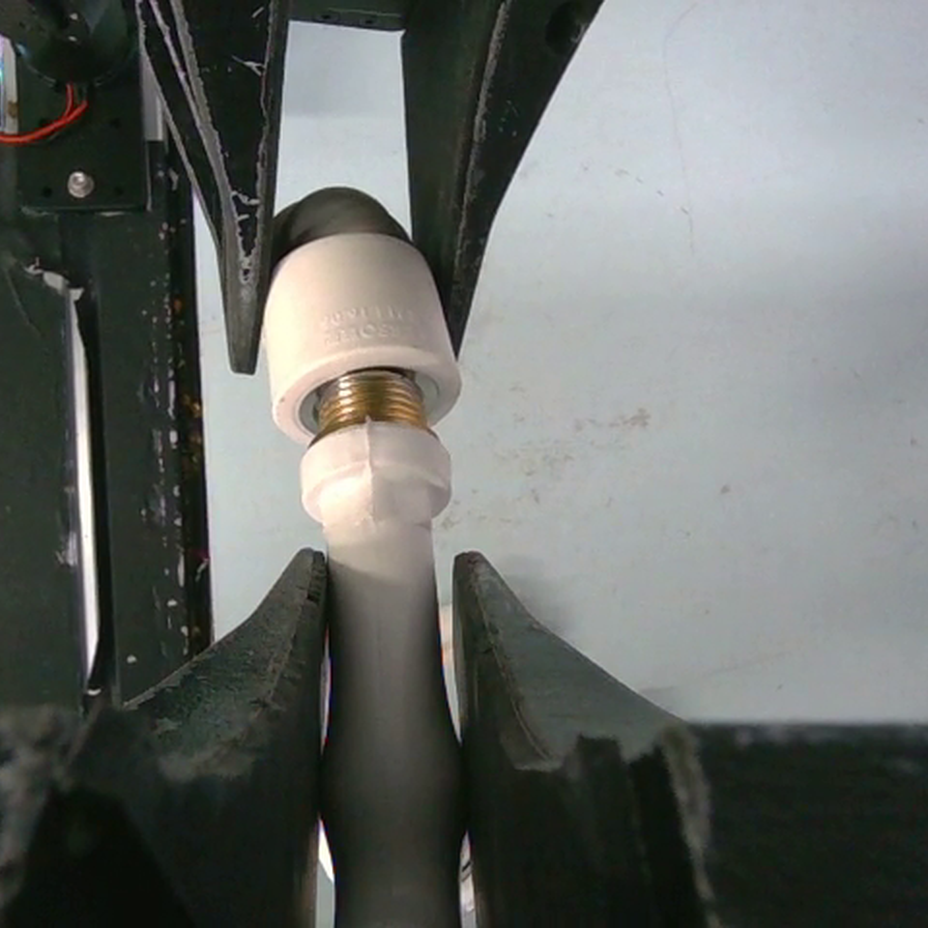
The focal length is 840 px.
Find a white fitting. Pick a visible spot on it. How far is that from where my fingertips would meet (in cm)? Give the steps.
Where the fingertips would meet: pixel (393, 565), depth ≈ 14.9 cm
White fitting: pixel (352, 304), depth ≈ 15.2 cm
Forward = object depth - fingertip depth = 15.2 - 14.9 = 0.3 cm
Right of the fingertips ≈ -0.7 cm
Down from the fingertips ≈ -4.7 cm
Distance = √(forward² + right² + down²) = √(0.3² + (-0.7)² + (-4.7)²) = 4.8 cm
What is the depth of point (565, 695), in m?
0.08
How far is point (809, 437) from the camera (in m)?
0.54
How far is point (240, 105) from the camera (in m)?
0.14
